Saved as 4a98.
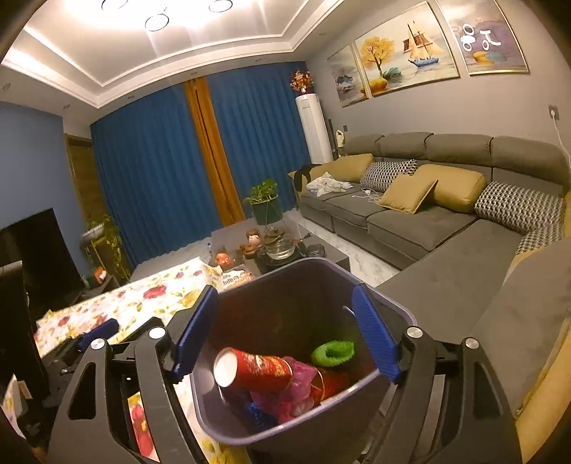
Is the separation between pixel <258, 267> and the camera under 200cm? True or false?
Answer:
True
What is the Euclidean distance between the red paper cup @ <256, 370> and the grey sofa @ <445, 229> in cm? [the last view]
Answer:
125.1cm
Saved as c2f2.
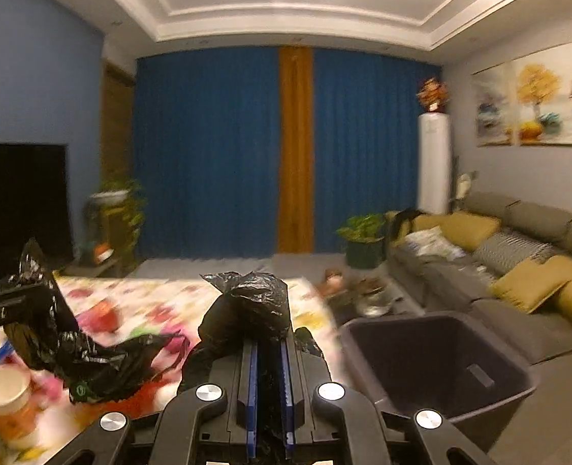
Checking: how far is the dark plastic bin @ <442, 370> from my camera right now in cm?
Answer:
45.1cm
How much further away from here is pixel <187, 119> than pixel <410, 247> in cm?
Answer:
74.5cm
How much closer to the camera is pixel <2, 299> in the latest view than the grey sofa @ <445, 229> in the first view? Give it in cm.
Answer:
89.4cm
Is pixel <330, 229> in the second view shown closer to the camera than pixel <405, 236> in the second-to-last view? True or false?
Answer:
False
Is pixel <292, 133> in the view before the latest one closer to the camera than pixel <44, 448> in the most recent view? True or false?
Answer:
False
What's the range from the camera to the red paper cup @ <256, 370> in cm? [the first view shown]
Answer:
22.1cm
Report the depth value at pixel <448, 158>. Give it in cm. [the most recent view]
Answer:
305.4cm
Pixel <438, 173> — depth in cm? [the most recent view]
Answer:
306.0cm
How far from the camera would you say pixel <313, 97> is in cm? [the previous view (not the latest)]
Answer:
276.7cm
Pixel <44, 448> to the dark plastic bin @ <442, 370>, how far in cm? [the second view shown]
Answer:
58.6cm
